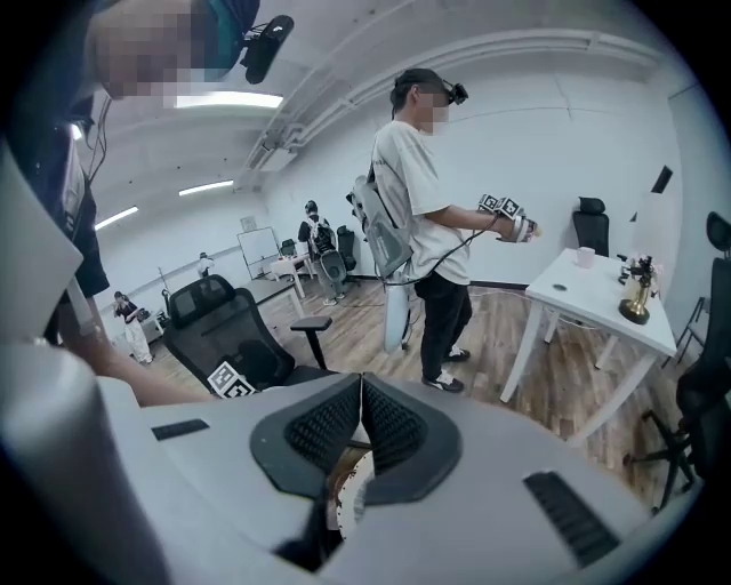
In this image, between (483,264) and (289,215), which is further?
(289,215)

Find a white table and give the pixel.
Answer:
[599,285]

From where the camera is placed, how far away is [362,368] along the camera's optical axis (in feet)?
4.50

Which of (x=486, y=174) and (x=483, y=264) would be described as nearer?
(x=486, y=174)

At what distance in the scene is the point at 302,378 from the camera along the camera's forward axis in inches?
32.29

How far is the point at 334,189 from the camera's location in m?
2.96

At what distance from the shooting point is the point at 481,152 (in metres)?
1.46

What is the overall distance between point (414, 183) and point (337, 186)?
2897 millimetres

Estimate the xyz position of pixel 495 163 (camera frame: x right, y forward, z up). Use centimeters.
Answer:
(148.3, 143.4, 142.9)

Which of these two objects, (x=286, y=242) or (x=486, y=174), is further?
(x=286, y=242)

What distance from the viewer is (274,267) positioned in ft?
11.06

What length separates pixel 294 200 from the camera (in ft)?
12.29

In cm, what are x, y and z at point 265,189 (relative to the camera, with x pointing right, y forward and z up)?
(-299.3, 434.0, 299.8)

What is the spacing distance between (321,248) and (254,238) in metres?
3.33

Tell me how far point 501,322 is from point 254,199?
20.240 ft

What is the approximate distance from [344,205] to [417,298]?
2128 mm

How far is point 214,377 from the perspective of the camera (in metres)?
0.30

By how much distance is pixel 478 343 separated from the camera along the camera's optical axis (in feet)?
4.24
